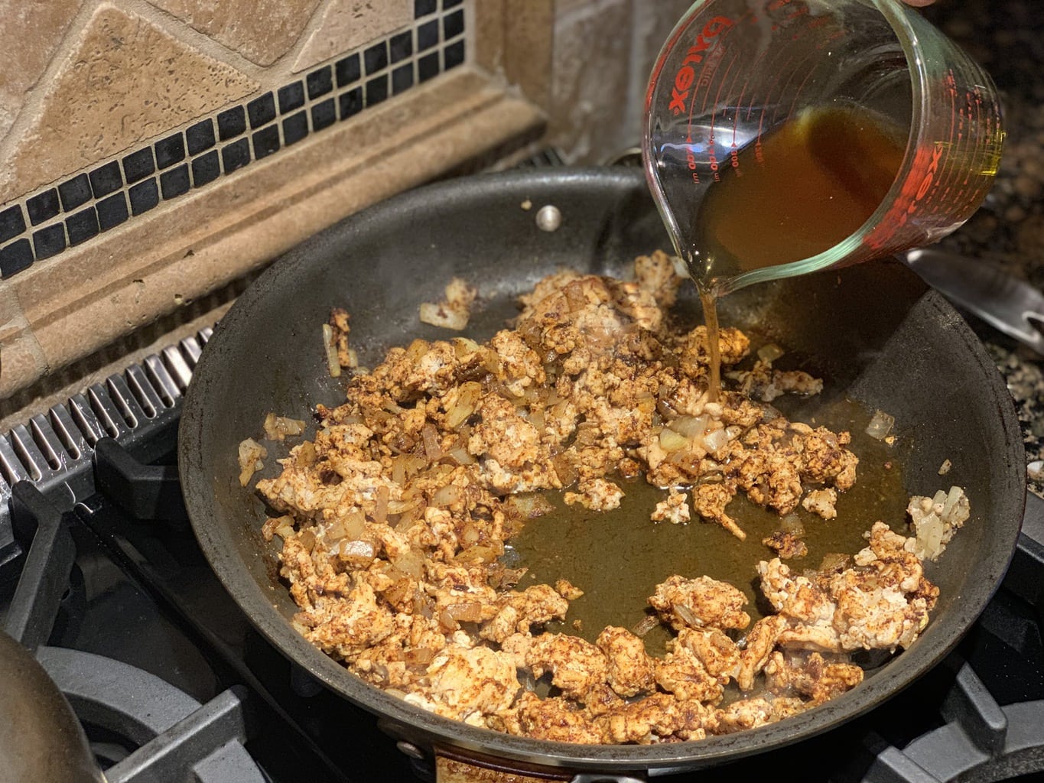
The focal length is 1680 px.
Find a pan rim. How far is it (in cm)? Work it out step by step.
Location: (492, 738)
Endpoints: (185, 406), (918, 676)
Size in pixels = sqrt((918 - 185)^2 + (676 - 406)^2) = 781 px
Physical size: about 28.0 cm
Depth = focal length * physical size / size in pixels = 1680 * 28.0 / 781 = 60.2 cm
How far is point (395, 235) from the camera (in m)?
0.777
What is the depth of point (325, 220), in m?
0.784
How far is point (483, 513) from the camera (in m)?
0.720
